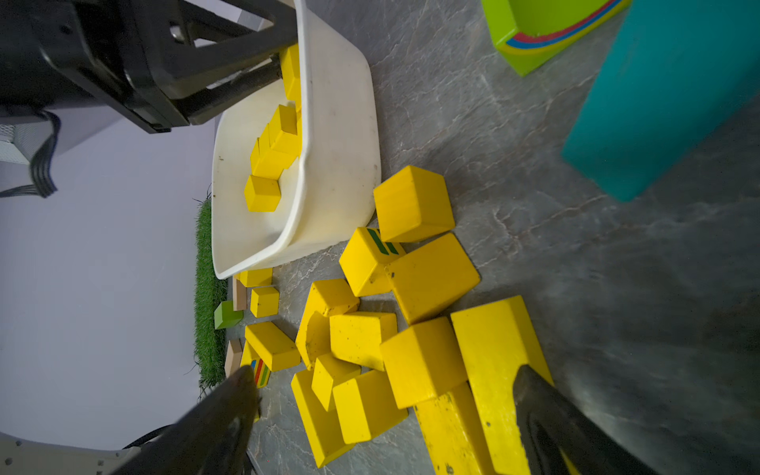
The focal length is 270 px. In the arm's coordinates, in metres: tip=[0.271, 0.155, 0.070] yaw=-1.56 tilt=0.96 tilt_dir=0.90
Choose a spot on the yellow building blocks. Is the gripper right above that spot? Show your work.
Yellow building blocks: at (424, 361)
Going straight down, the gripper lands at: (455, 352)
Error right in the image ≈ -0.007 m
Error up in the image ≈ -0.002 m
Image right, in the arm's axes = (cos(yaw), sin(yaw)) = (cos(-1.56), sin(-1.56)) = (0.011, -1.000)
Image up, in the arm's axes = (-sin(yaw), cos(yaw)) = (1.000, 0.011)
Move = error right × image right + error up × image up = -0.007 × (0.011, -1.000) + (-0.002) × (1.000, 0.011) = (-0.002, 0.007) m
Target = tip + move = (0.271, 0.155) + (-0.002, 0.007) = (0.269, 0.162) m
Distance to move = √((-0.002)² + 0.007²) = 0.007 m
Lined up (within 0.02 m)? 0.007 < 0.02, so yes
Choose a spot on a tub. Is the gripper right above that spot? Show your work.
Tub: at (341, 123)
Going straight down, the gripper lands at: (455, 352)
Error right in the image ≈ -0.057 m
Error up in the image ≈ 0.115 m
Image right, in the arm's axes = (cos(yaw), sin(yaw)) = (cos(-1.56), sin(-1.56)) = (0.011, -1.000)
Image up, in the arm's axes = (-sin(yaw), cos(yaw)) = (1.000, 0.011)
Move = error right × image right + error up × image up = -0.057 × (0.011, -1.000) + 0.115 × (1.000, 0.011) = (0.114, 0.058) m
Target = tip + move = (0.271, 0.155) + (0.114, 0.058) = (0.385, 0.213) m
Distance to move = √(0.114² + 0.058²) = 0.128 m
Lined up (within 0.02 m)? 0.128 ≥ 0.02, so no
